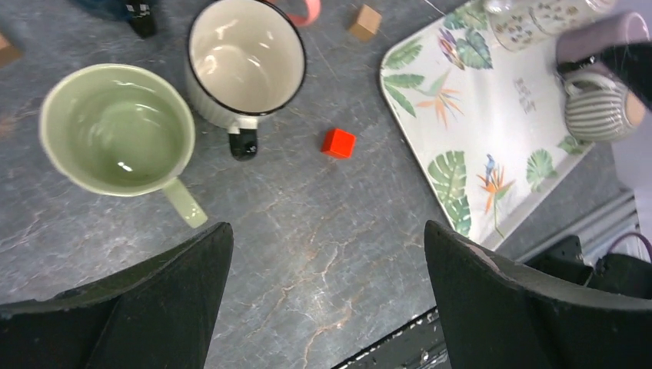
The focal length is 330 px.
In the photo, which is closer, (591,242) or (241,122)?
(241,122)

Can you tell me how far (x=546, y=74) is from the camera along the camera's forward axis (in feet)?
1.714

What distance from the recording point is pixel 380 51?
40.1 cm

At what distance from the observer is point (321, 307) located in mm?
374

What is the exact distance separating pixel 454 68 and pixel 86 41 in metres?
0.410

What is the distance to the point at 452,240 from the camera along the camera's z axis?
115 millimetres

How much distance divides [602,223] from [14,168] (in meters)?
0.833

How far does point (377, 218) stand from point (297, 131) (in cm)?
14.2

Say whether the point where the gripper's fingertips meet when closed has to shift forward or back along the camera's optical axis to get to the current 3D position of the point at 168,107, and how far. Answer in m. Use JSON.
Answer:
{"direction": "forward", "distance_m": 0.116}

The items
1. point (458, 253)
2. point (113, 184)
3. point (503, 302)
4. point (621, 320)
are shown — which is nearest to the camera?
point (621, 320)

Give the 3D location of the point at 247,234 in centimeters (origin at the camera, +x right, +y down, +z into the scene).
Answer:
(-8.6, 4.9, 33.9)

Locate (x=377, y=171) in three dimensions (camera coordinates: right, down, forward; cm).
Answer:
(5.5, -1.7, 40.2)

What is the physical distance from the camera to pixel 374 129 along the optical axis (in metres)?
0.399

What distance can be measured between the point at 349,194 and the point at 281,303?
0.141m

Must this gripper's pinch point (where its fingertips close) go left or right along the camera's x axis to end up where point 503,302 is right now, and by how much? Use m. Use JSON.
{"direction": "right", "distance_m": 0.044}

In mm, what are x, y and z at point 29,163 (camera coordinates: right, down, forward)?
(-243, -18, 265)

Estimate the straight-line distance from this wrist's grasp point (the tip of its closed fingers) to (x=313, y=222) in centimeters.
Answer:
22.1

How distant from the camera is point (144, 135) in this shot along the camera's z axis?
0.296m

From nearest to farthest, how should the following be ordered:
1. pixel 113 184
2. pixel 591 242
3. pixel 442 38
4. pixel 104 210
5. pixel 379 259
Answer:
pixel 113 184
pixel 104 210
pixel 379 259
pixel 442 38
pixel 591 242

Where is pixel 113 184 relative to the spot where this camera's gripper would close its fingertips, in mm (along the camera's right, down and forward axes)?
(-160, -20, 95)

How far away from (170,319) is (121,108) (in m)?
0.261

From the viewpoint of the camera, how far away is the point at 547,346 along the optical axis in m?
0.064

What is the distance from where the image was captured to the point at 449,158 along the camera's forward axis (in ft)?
1.451

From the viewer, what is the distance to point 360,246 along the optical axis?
0.394 m

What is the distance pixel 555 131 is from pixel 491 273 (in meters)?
0.562

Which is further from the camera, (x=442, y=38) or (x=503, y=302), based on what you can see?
(x=442, y=38)

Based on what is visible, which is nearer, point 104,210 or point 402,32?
point 104,210
